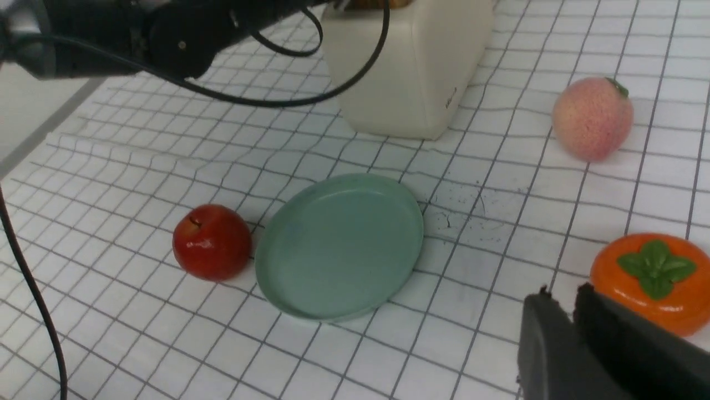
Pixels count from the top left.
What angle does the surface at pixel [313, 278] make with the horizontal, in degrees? 1
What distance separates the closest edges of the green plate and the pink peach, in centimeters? 15.3
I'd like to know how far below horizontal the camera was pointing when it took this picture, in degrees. 45
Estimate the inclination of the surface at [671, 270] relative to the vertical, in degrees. 75
